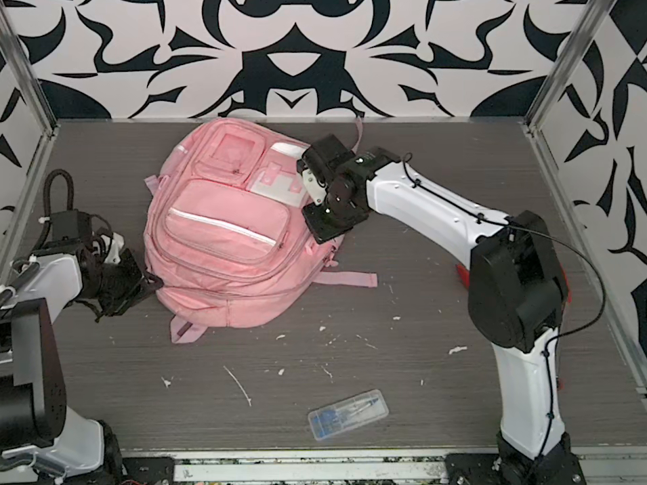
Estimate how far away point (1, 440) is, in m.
0.445
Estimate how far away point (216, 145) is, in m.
1.087
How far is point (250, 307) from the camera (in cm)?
89.1
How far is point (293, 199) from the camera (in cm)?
97.7
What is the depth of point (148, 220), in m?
0.971
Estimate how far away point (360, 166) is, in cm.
70.1
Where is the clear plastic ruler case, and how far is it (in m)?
(325, 422), 0.799 m
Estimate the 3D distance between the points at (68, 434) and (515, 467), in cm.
55.2
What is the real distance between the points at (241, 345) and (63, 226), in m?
0.363
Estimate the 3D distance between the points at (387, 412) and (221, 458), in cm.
26.7
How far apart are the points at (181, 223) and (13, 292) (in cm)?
43.8
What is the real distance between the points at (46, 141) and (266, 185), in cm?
62.4
